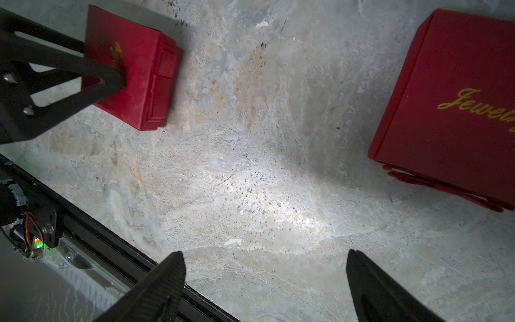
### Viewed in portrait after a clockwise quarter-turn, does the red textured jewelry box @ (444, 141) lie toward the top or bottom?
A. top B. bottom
B

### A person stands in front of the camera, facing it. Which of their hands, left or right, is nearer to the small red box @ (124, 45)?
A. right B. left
A

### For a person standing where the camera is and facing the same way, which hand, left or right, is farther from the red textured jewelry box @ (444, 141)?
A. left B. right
A

